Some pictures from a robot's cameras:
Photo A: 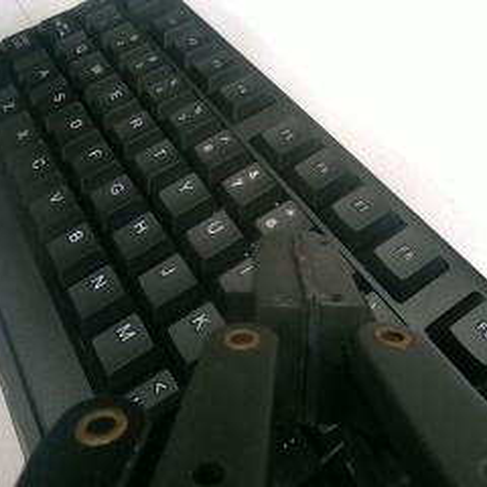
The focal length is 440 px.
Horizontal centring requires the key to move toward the right.
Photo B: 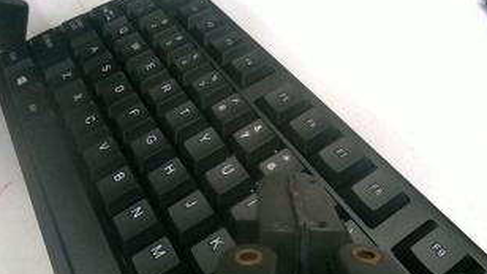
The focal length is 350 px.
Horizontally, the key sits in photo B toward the left.
